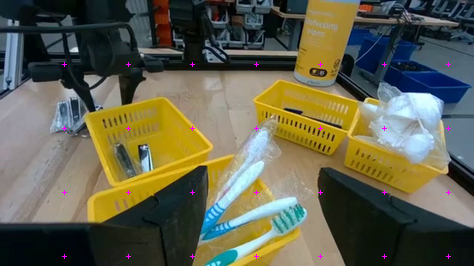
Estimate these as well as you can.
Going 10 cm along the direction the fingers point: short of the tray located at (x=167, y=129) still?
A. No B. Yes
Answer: B
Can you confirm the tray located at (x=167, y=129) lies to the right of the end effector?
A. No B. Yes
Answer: A
